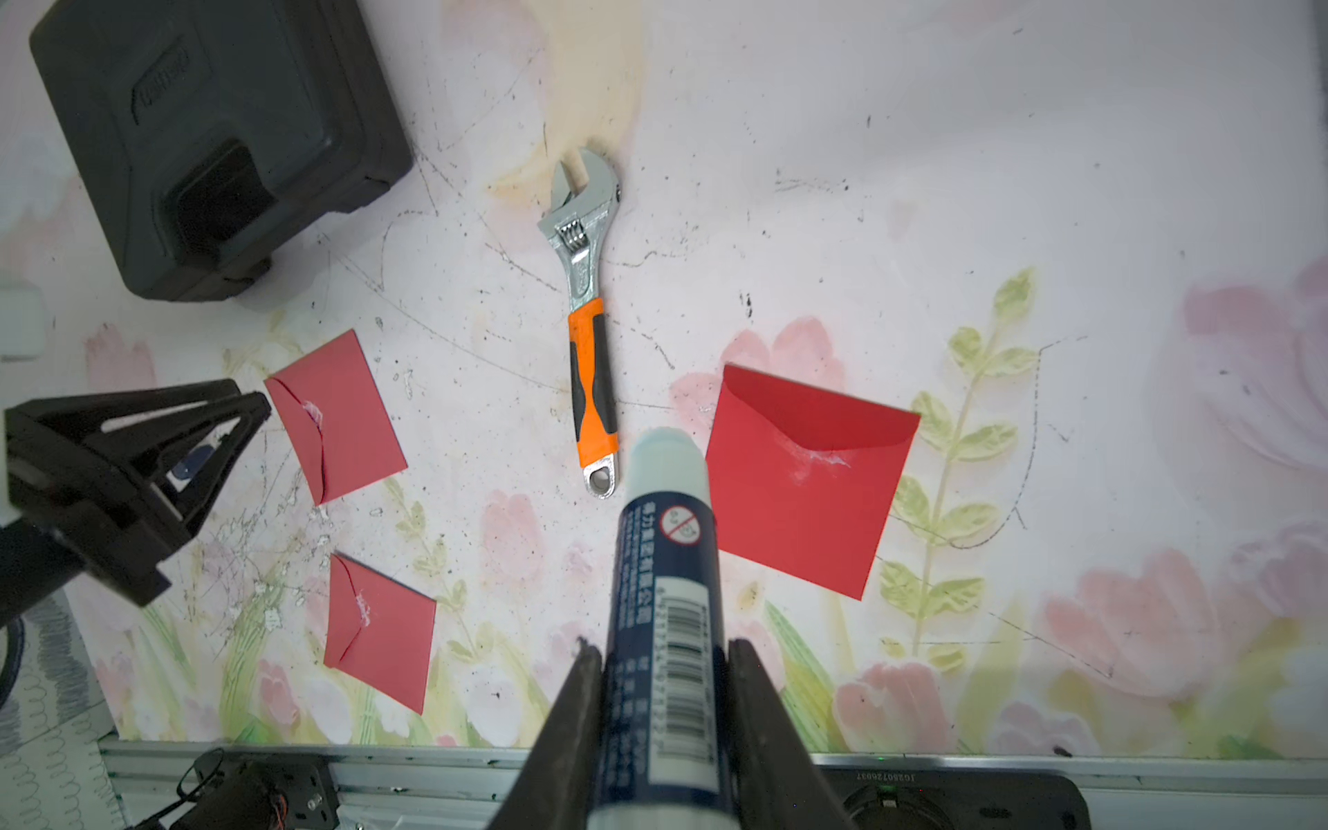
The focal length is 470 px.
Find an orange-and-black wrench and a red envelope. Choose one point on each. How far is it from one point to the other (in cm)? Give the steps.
Orange-and-black wrench: pixel (574, 226), depth ~ 28.3 cm
Red envelope: pixel (809, 451), depth ~ 27.4 cm
Gap in the image plane ~ 18.9 cm
Depth gap = 28.3 - 27.4 = 0.9 cm
Straight-line distance = sqrt(gap in the image plane**2 + depth gap**2) = sqrt(18.9**2 + 0.9**2) = 18.9 cm
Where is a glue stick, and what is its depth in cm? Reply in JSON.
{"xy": [661, 770], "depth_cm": 6.5}
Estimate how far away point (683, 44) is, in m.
0.26
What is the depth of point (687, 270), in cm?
27.8
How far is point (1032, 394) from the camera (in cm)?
23.7
